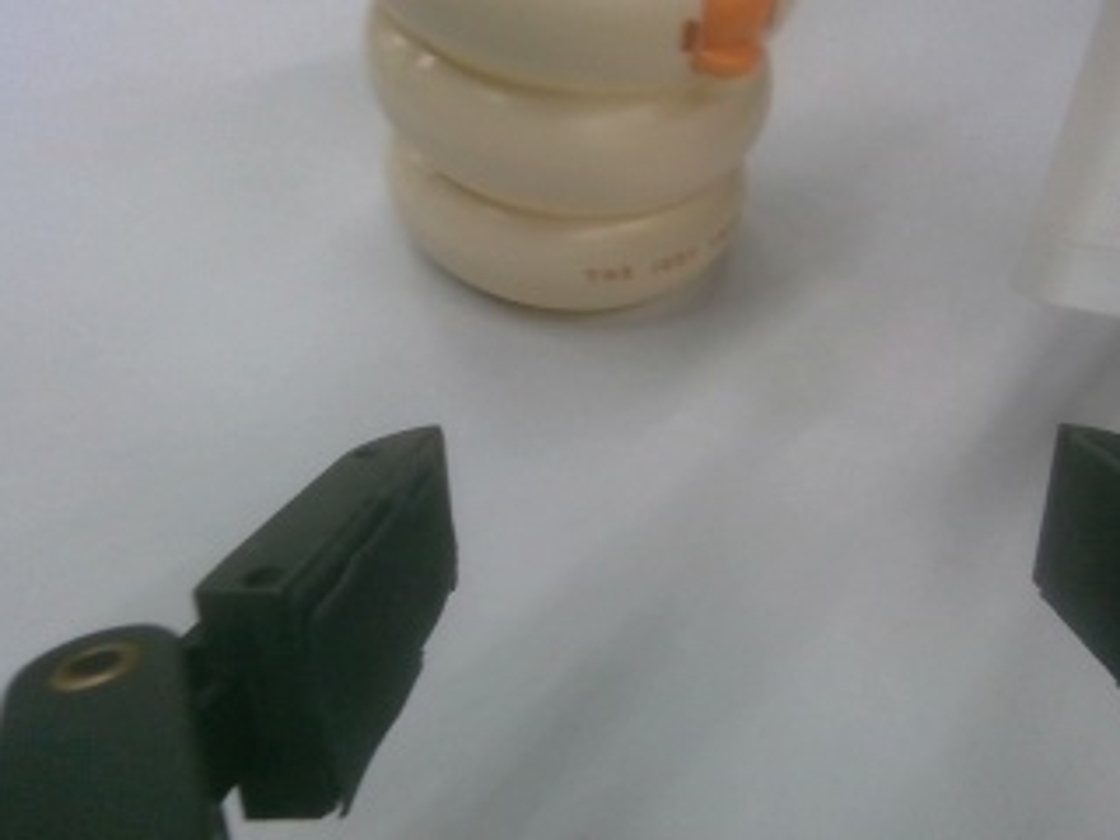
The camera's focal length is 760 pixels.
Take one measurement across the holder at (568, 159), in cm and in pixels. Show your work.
Actual size ≈ 9.4 cm
Opposite edges: (386, 155), (747, 155)
Size in the image = 747 − 386 = 361 px
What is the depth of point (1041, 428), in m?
0.21
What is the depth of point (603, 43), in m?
0.14
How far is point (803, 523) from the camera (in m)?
0.18
